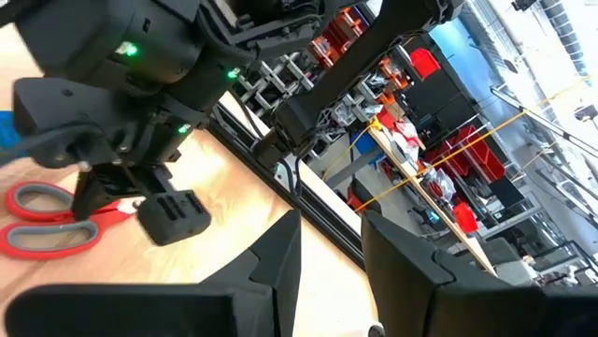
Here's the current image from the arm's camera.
In the gripper frame, the vertical correction needed to align with the red-handled scissors located at column 44, row 221 is 7.8 cm down.
Moving straight along its axis, the tool tip reaches the level of the red-handled scissors located at column 44, row 221 after 13.1 cm.
